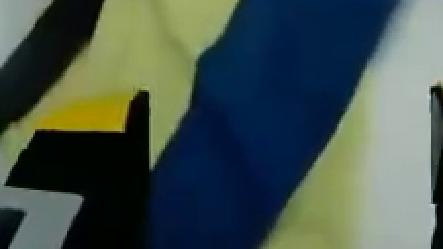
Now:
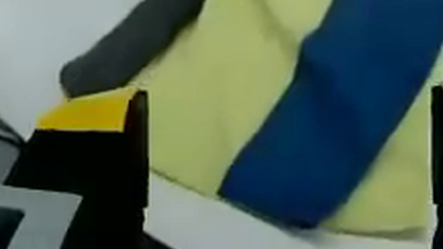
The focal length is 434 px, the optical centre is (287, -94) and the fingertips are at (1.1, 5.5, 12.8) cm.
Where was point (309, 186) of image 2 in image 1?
[206, 247]
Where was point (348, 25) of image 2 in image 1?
[256, 34]
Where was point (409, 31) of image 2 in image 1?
[329, 41]
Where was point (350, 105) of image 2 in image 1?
[255, 142]
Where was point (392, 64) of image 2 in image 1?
[308, 86]
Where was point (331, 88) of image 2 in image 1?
[233, 121]
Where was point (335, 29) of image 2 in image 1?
[240, 40]
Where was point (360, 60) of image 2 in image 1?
[269, 81]
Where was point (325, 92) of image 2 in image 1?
[226, 126]
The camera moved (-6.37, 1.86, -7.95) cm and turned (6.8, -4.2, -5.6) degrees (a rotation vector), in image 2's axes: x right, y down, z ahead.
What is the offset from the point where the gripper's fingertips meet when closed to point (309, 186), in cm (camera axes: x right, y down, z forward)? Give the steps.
In image 1: (206, 247)
Lens distortion: too large to triangulate
Estimated depth ≈ 23.5 cm
Right of the camera ≈ 1.4 cm
Down from the camera ≈ 18.0 cm
Offset = (right, down, depth) - fingertips = (1.4, 18.0, 23.5) - (1.1, 5.5, 12.8) = (0.3, 12.5, 10.7) cm
Would closing now pinch that exact spot? no
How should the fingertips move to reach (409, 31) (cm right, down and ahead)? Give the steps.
In image 1: (329, 41)
Lens distortion: large, but it has little effect on this depth
Corrected for the turn = (329, 41) rotated by (-6.8, 4.2, 5.6) degrees = (347, 107)
Shift in y = 107 - 31 = 76 px
Pixels from centre = 107 - (-94) = 201 px
Depth = (focal length * move down - pixels from centre * move ahead) / shift = (434 * 1.86 - 201 * (-7.95)) / 76 = (807.24 - (-1597.95)) / 76 = 2405.19 / 76 = 31.6 cm
Right of the camera ≈ 9.4 cm
Down from the camera ≈ 9.7 cm
Offset = (right, down, depth) - fingertips = (9.4, 9.7, 31.6) - (1.1, 5.5, 12.8) = (8.3, 4.2, 18.8) cm
Would closing now pinch that exact spot? no
